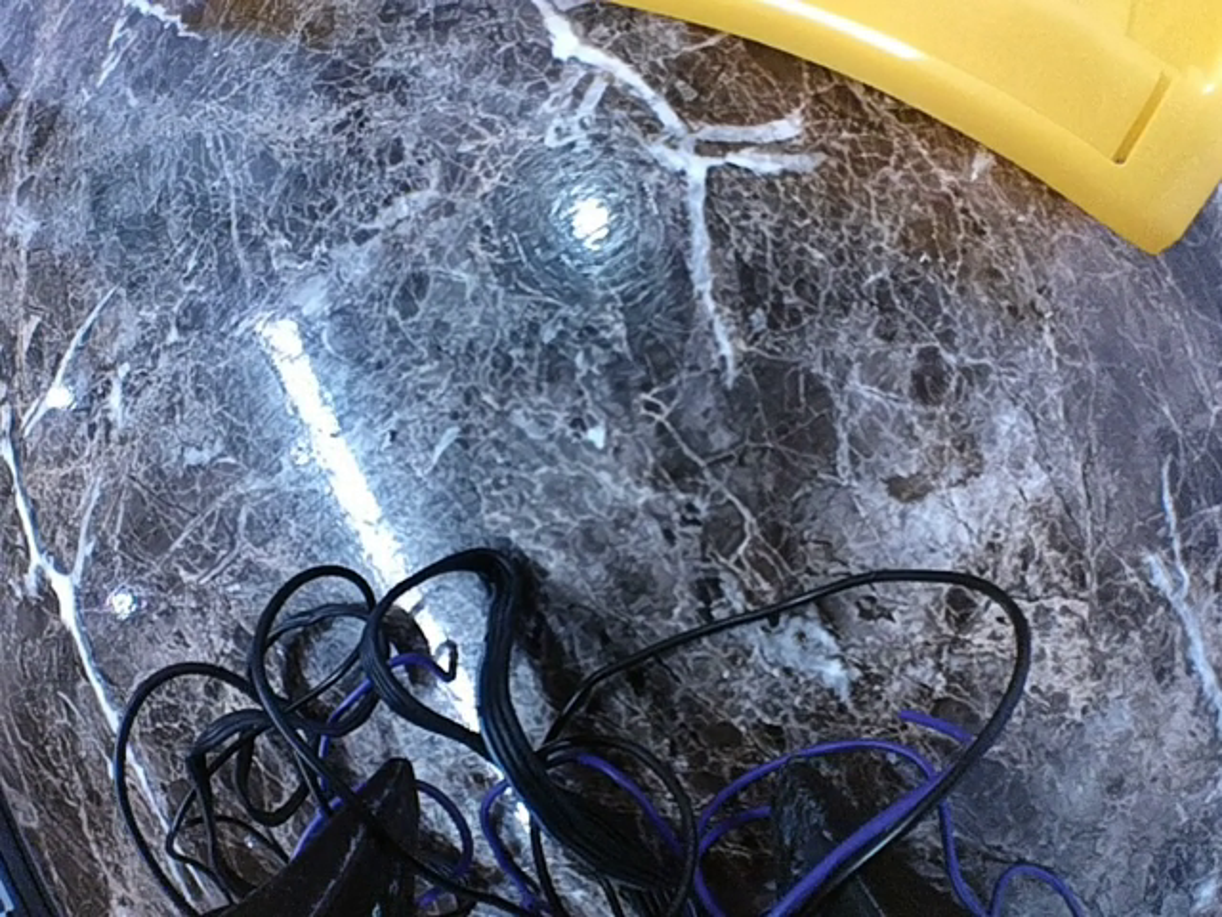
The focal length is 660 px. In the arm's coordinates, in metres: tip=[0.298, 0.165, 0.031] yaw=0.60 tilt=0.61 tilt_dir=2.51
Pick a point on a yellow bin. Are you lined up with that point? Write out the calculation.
Yellow bin: pixel (1096, 94)
Going straight down, the gripper lands at: (620, 753)
Error right in the picture: about 0.082 m
Error up in the picture: about 0.101 m
Picture right, in the arm's axes = (cos(yaw), sin(yaw)) = (cos(0.60), sin(0.60)) = (0.825, 0.565)
Picture up, in the arm's axes = (-sin(yaw), cos(yaw)) = (-0.565, 0.825)
Move = error right * picture right + error up * picture up = 0.082 * (0.825, 0.565) + 0.101 * (-0.565, 0.825) = (0.011, 0.130) m
Goal = tip + move = (0.298, 0.165) + (0.011, 0.130) = (0.309, 0.295) m
Distance to move = sqrt(0.011^2 + 0.130^2) = 0.130 m
Lined up (within 0.02 m)? 0.130 >= 0.02, so no
